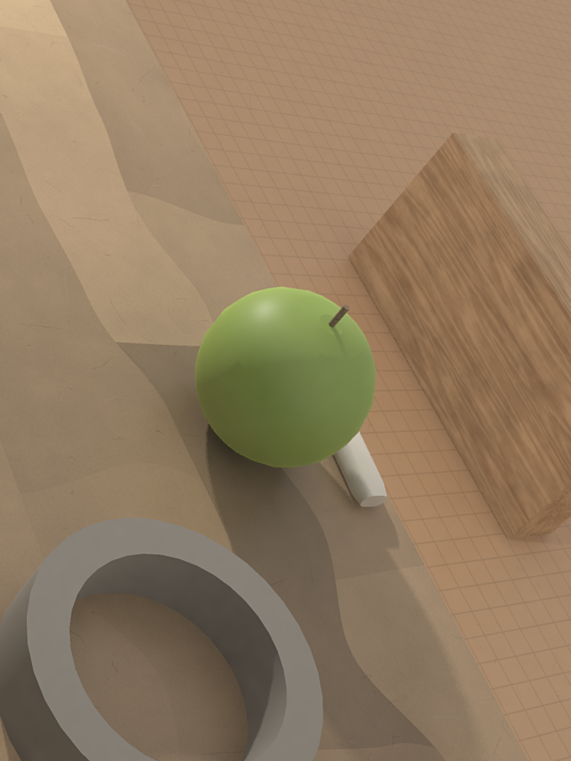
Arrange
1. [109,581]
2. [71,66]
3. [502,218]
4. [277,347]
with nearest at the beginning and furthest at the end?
1. [109,581]
2. [277,347]
3. [71,66]
4. [502,218]

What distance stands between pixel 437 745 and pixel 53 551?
0.16 meters

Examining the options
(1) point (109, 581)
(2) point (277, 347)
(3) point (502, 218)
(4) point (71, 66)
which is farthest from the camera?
(3) point (502, 218)

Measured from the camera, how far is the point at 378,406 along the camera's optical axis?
2.13 metres

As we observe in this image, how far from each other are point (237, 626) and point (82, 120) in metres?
0.26

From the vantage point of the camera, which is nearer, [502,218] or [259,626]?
[259,626]

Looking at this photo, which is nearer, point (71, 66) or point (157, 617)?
point (157, 617)

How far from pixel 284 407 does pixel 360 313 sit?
1732 millimetres

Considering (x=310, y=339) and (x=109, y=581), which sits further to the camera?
(x=310, y=339)

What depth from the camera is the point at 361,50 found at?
281.0 centimetres

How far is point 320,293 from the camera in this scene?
223.1 cm

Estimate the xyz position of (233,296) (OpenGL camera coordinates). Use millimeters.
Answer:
(-22, 36, -631)

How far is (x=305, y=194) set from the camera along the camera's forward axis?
7.814 ft

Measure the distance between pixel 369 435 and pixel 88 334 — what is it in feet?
5.01

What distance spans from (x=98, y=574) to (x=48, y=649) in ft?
0.14

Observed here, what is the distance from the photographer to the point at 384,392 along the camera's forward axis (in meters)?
2.16

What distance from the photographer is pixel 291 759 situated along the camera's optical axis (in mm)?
458

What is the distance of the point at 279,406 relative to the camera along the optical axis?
530 millimetres

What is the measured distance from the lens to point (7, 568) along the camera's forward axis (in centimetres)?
47.5

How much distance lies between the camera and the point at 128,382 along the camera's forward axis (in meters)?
0.56

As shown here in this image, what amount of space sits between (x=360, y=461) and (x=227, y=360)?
8.5 cm

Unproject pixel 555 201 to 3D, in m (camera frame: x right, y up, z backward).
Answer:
(0.515, 0.343, -2.858)

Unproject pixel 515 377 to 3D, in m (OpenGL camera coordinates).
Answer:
(0.320, 0.004, -2.084)
